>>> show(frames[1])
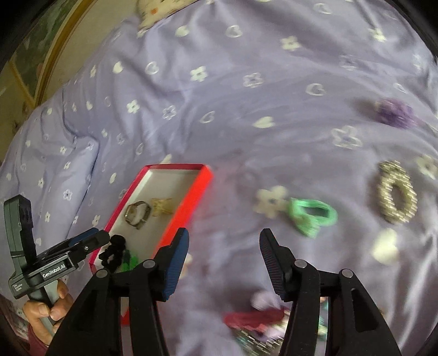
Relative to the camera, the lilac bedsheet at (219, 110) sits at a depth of 352mm.
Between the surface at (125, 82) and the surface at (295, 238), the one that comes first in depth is the surface at (295, 238).
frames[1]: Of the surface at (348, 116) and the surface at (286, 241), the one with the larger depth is the surface at (348, 116).
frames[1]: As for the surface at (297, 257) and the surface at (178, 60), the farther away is the surface at (178, 60).
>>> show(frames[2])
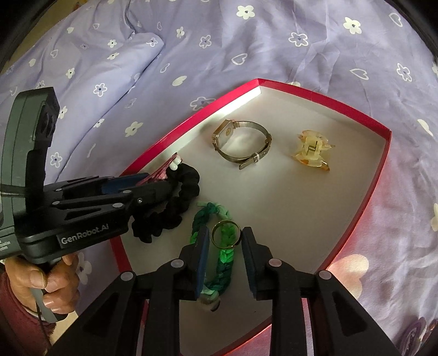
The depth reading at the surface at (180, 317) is 104mm.
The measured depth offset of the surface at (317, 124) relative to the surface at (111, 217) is 84mm.
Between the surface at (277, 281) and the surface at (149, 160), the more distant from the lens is the surface at (149, 160).
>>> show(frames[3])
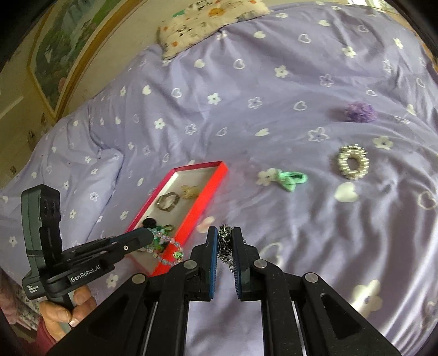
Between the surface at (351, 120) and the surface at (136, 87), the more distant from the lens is the surface at (136, 87).
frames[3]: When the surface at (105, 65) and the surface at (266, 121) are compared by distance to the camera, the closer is the surface at (266, 121).
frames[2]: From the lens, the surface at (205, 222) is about 142mm away.
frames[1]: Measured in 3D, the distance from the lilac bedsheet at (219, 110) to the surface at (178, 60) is 198mm.
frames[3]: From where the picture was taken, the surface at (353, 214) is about 168mm away.
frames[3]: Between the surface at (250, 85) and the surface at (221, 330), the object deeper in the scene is the surface at (250, 85).
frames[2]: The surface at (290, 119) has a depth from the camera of 186mm.
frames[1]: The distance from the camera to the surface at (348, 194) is 147mm.
